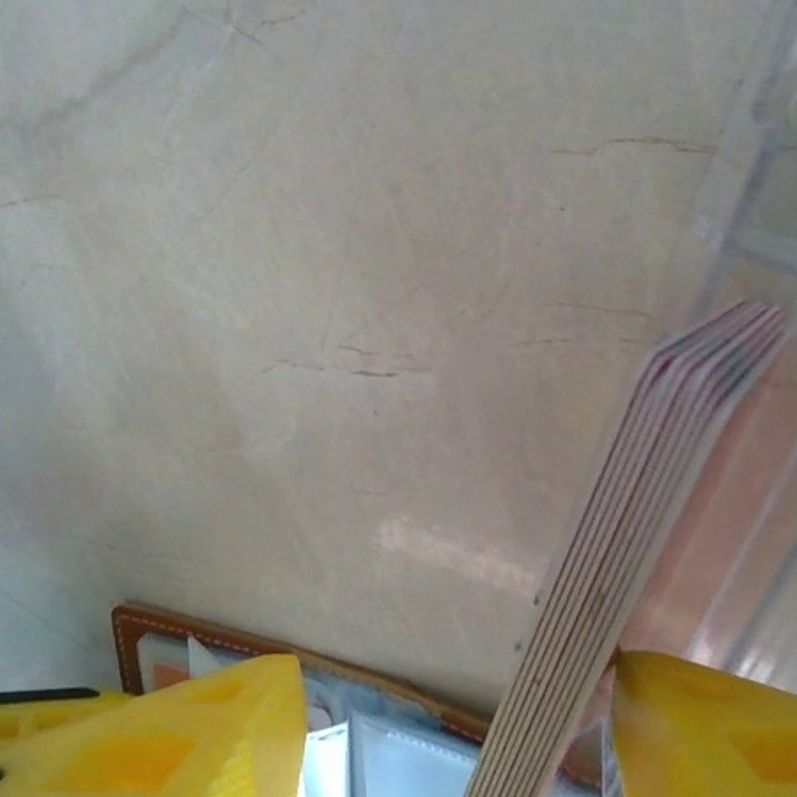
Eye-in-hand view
left/right distance from the fingertips to the credit cards @ column 640, row 567
Report lengths in millimetres. right: 20
